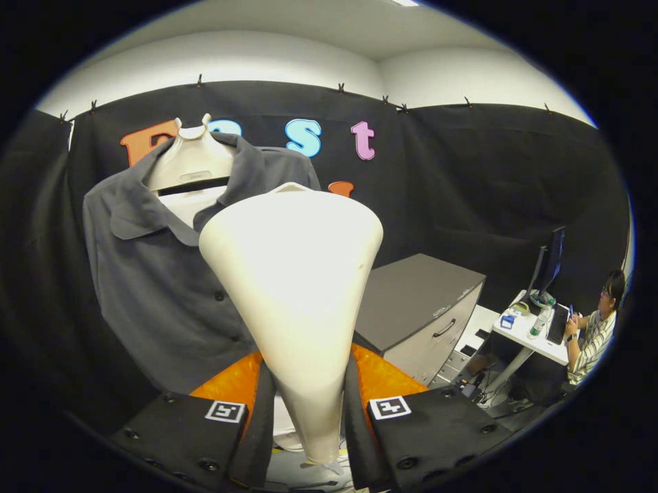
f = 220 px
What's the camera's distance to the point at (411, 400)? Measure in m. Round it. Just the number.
0.06
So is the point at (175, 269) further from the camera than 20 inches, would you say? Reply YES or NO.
NO
